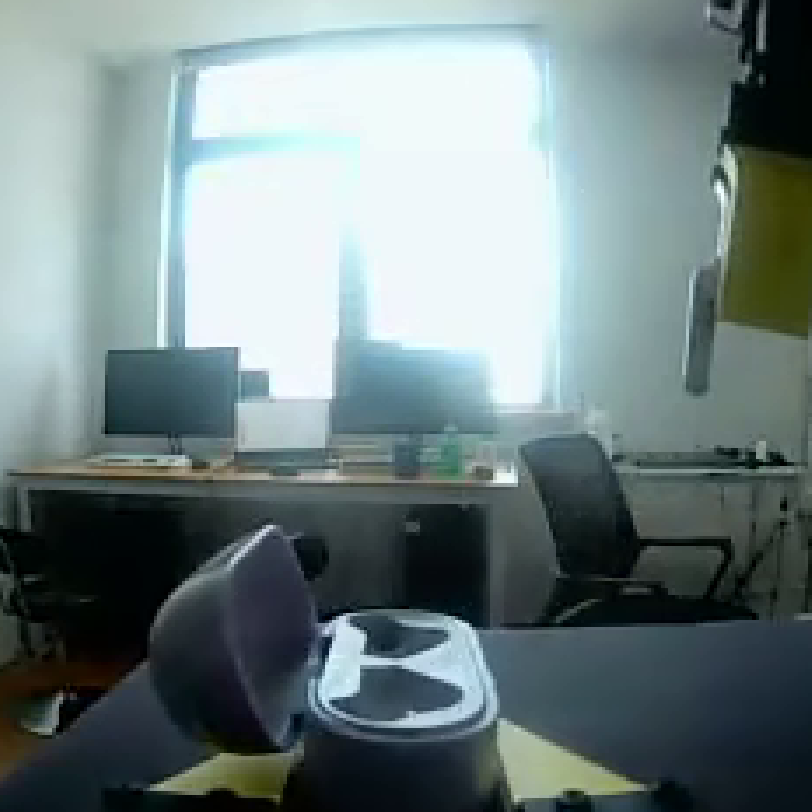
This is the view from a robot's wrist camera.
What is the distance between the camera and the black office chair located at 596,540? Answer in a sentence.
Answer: By my estimate, the black office chair located at 596,540 is 1.769m from the camera.
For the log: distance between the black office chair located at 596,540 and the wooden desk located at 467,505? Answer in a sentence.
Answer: distance from the black office chair located at 596,540 to the wooden desk located at 467,505 is roughly 0.543m
